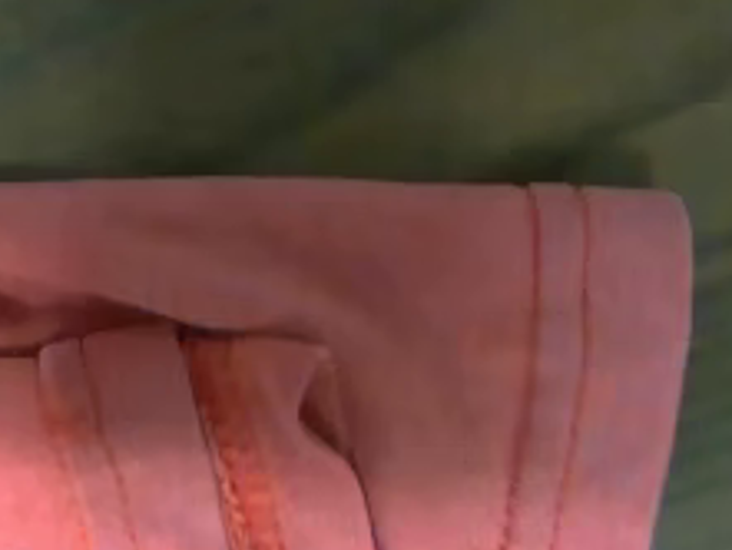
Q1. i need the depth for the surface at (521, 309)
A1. It's 14.8 cm away.

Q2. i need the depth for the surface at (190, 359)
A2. It's 14.2 cm away.

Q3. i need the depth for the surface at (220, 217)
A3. It's 14.6 cm away.

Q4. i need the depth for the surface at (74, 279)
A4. It's 14.3 cm away.

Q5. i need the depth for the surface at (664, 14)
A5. It's 15.6 cm away.

